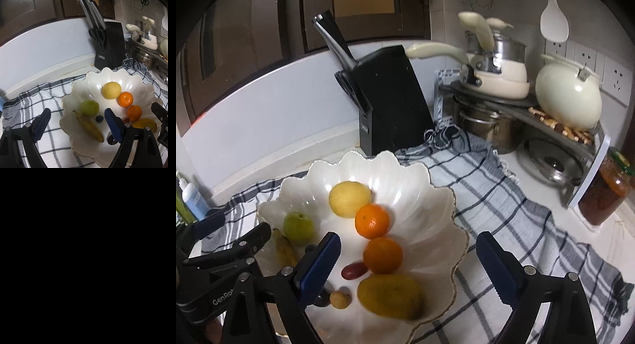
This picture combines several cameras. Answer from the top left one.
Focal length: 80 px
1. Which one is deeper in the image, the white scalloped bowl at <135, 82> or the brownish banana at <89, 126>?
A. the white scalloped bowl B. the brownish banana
A
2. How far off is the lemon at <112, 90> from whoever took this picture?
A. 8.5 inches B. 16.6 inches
A
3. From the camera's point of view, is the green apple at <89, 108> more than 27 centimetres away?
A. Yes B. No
B
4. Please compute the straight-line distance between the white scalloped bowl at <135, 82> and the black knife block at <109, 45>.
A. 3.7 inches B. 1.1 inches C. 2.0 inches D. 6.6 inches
D
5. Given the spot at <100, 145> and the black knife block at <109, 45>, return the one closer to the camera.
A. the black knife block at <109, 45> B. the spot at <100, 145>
B
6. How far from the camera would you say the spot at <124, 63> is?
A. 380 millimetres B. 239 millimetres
A
